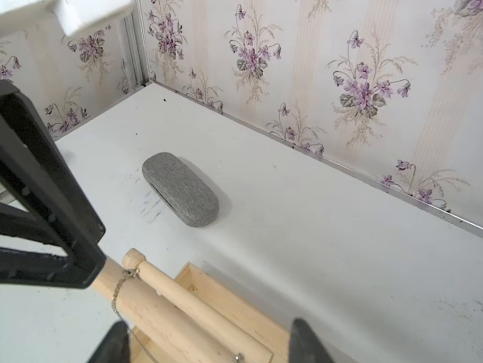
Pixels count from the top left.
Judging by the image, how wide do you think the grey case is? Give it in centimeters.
6 centimeters.
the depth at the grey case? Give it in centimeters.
54 centimeters.
